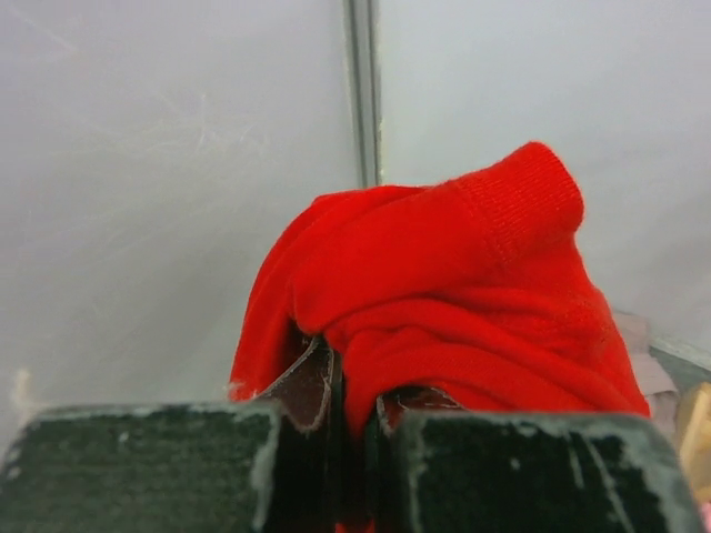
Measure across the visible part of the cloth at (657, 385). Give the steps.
Physical size ≈ 15.3 cm
Opposite edges: (630, 314), (675, 432)
Apparent size = √((675 - 630)² + (432 - 314)²) = 126 px
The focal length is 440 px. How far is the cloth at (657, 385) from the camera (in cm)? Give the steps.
Depth = focal length × physical size / apparent size = 440 × 15.3 / 126 = 53.4 cm
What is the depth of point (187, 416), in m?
0.03
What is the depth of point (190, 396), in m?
0.55
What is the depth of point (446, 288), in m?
0.10
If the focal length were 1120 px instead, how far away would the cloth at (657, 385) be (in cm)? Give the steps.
Depth = focal length × physical size / apparent size = 1120 × 15.3 / 126 = 136.0 cm
